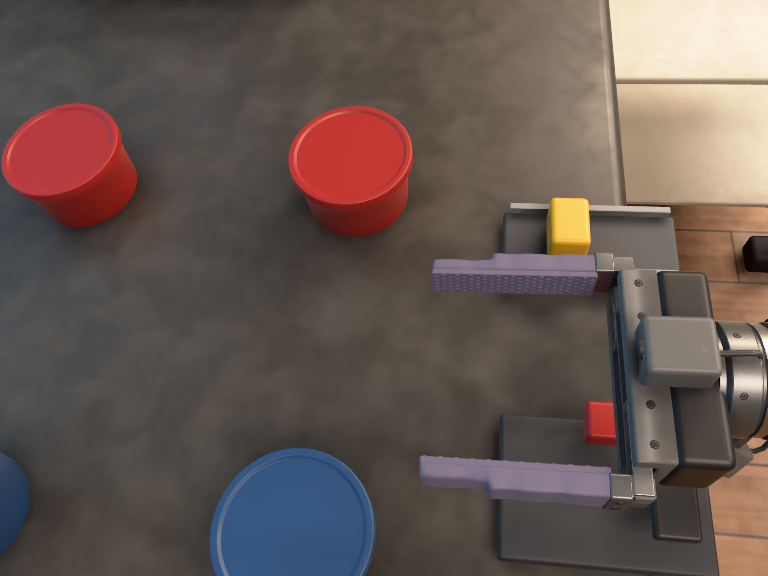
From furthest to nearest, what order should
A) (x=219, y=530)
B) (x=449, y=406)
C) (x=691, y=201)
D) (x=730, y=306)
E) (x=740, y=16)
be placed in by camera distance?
(x=730, y=306) > (x=691, y=201) > (x=740, y=16) > (x=449, y=406) > (x=219, y=530)

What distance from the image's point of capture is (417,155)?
62.5 centimetres

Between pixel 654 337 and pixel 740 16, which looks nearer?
pixel 654 337

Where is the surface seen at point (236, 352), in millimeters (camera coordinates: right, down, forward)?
(-120, 53, 545)

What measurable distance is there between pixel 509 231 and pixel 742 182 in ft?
3.33

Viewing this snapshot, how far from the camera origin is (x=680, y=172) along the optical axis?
137.5 cm

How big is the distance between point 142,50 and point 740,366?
66.2 centimetres

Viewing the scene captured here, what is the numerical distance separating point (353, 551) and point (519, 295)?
245mm

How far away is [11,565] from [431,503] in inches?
12.02

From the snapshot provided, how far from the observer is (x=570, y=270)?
1.298ft

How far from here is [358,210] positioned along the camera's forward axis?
547 mm

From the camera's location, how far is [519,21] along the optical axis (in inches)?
27.44

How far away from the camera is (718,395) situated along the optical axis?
33.9 cm

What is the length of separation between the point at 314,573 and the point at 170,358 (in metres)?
0.23

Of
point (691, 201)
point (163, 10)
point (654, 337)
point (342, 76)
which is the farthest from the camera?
point (691, 201)

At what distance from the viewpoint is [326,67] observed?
0.69 meters

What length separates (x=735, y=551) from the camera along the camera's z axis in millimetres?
1271

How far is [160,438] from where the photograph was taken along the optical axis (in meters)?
0.52

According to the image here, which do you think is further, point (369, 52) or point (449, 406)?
point (369, 52)

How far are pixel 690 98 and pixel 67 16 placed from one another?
1.25m

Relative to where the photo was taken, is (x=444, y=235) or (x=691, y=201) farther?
(x=691, y=201)

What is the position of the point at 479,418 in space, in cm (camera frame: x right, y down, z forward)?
(7.2, 9.8, 50.0)

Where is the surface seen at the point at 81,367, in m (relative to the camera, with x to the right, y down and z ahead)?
(-0.250, 0.066, 0.551)
